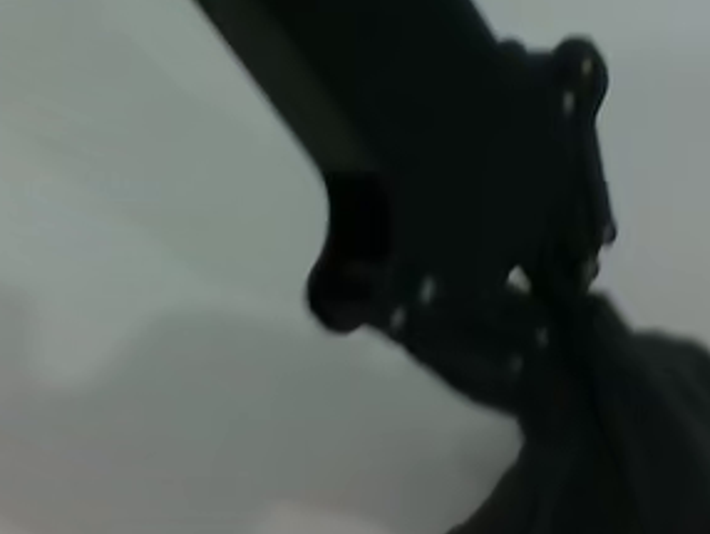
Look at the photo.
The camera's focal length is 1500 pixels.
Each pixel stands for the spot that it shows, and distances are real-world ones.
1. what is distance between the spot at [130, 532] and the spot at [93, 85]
Best guess: 22.9 centimetres.
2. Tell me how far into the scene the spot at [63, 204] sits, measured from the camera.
Close to 49.4 centimetres.
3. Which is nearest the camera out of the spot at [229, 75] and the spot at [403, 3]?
Looks like the spot at [403, 3].
